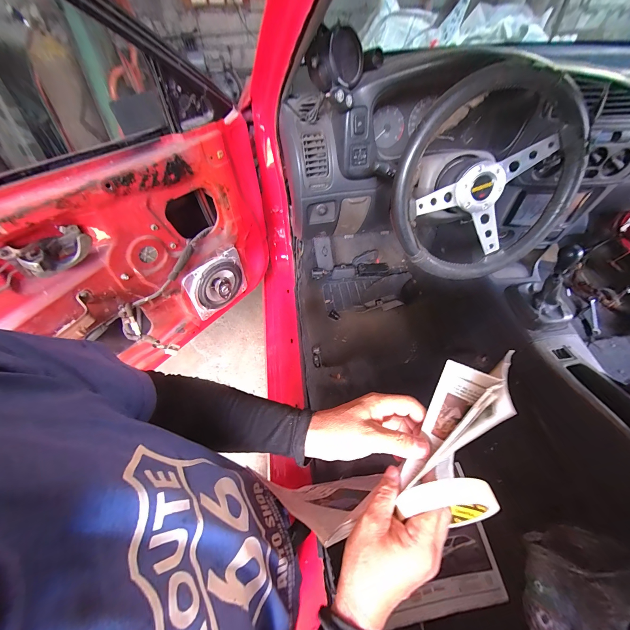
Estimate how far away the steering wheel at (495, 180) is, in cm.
49.6
